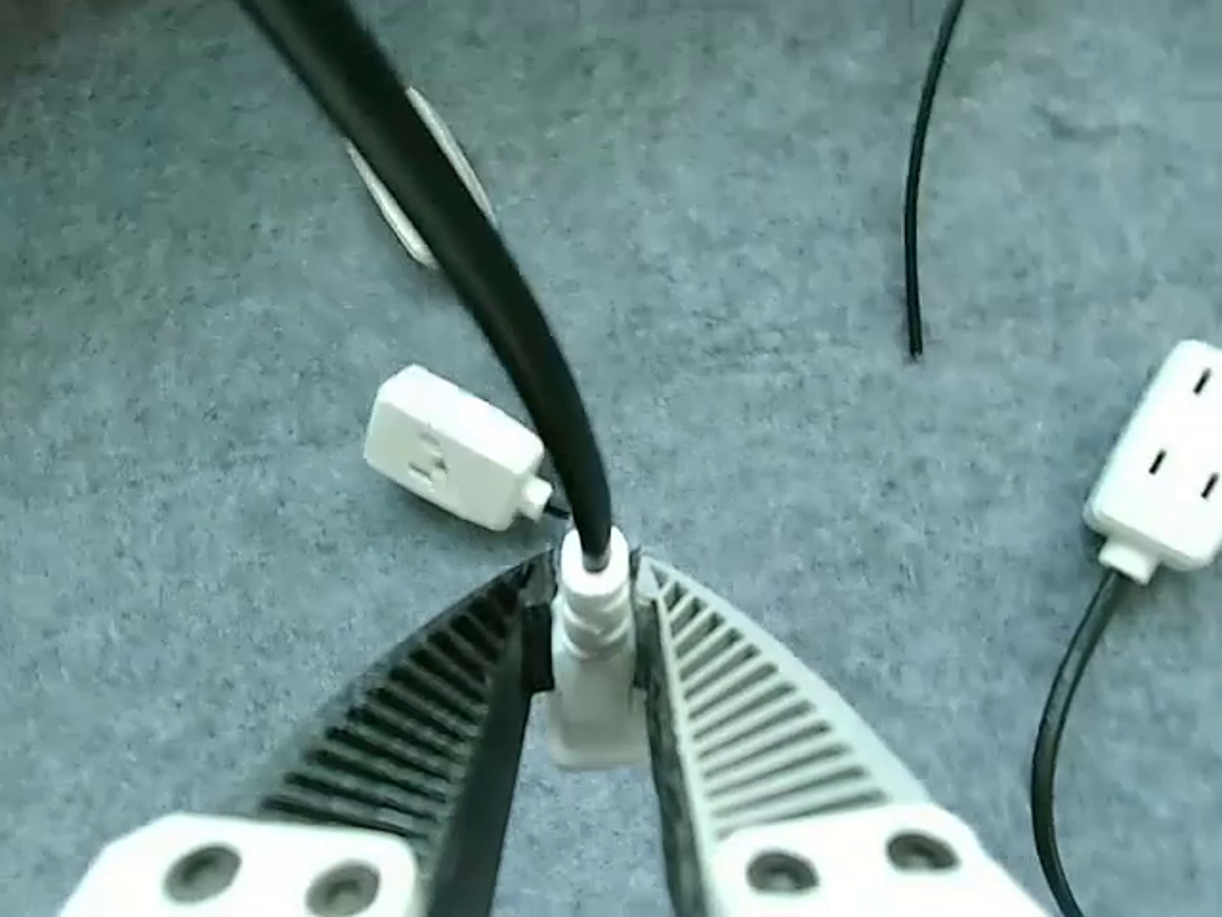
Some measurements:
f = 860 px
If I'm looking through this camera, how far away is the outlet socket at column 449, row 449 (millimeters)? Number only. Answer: 249
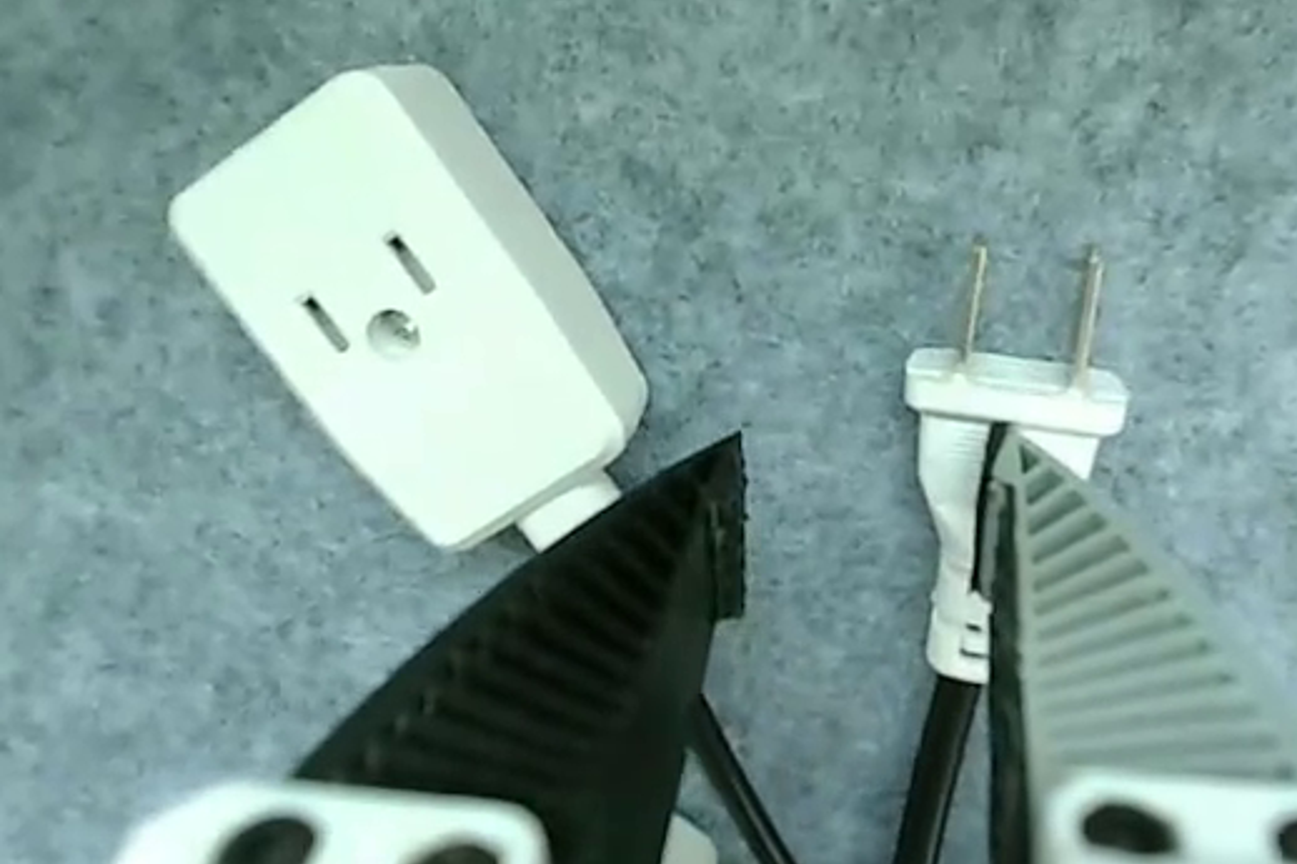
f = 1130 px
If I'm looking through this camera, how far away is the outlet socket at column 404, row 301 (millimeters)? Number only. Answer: 121
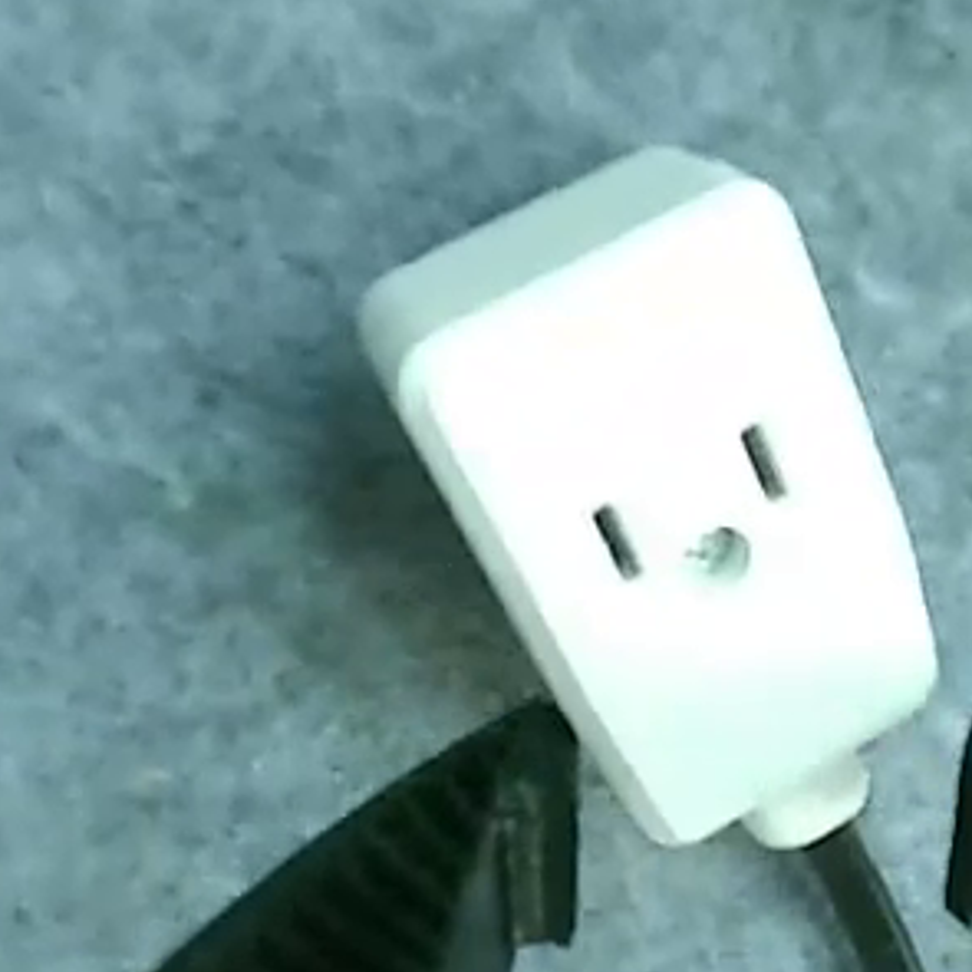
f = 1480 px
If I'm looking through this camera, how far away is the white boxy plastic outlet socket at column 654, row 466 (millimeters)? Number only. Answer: 105
